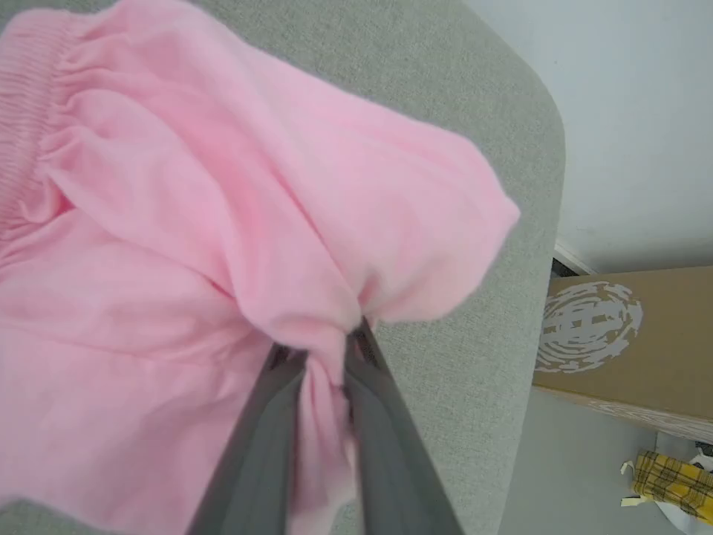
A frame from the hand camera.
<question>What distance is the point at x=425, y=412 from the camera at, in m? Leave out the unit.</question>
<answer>0.209</answer>
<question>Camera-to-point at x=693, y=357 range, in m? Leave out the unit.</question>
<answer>0.532</answer>
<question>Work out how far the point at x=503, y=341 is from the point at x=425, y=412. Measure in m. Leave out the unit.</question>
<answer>0.076</answer>
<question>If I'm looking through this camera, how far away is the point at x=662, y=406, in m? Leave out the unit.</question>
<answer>0.543</answer>
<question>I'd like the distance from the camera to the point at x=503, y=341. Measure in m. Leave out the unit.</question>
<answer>0.247</answer>
